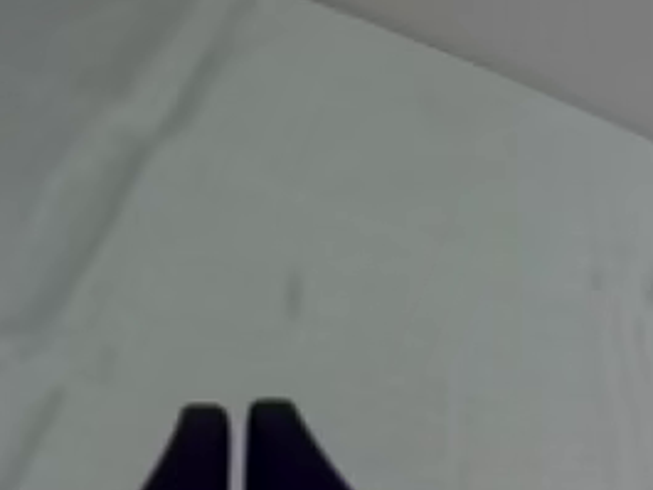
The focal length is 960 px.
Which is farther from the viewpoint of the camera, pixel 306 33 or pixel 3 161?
pixel 306 33

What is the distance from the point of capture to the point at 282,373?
1.221ft

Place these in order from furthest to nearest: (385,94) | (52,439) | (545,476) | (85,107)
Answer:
(385,94), (85,107), (545,476), (52,439)

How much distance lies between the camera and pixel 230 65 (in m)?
0.522

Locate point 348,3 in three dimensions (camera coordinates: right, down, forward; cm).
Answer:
(1.6, -15.6, 60.7)

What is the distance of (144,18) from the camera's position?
20.98 inches

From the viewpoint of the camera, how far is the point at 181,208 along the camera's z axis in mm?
425

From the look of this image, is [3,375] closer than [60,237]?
Yes

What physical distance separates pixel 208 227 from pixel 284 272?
4.0cm

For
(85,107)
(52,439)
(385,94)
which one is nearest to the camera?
(52,439)

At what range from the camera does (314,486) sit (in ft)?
0.299

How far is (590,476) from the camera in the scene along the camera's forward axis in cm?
37.8

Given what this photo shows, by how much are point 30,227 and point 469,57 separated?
1.091 ft

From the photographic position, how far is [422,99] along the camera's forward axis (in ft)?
1.825

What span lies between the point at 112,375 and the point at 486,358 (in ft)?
0.538

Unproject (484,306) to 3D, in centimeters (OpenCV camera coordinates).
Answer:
(7.3, 2.8, 43.7)

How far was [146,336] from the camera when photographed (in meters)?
0.364

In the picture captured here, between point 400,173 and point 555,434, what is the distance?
16.9cm

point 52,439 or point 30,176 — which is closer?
point 52,439

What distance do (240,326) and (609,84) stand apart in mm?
341

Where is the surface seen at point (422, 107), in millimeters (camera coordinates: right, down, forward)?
(56, -80, 550)

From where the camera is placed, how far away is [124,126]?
1.494 feet

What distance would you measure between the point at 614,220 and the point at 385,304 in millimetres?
180
